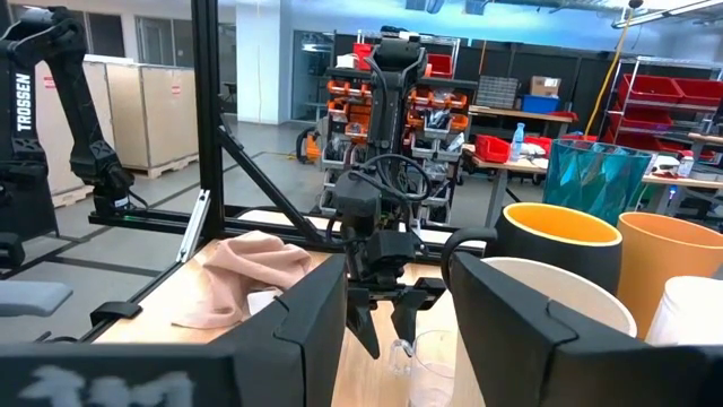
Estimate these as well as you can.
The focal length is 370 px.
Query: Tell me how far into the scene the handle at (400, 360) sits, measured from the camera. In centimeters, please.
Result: 46.1
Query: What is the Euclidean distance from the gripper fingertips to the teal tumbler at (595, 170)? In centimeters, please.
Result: 31.6
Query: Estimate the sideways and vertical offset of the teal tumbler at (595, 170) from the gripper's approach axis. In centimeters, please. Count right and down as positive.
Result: (20.7, 3.3)
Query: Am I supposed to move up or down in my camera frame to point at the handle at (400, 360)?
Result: down
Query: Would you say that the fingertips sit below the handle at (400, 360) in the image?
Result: no
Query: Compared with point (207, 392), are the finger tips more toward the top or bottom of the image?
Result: top
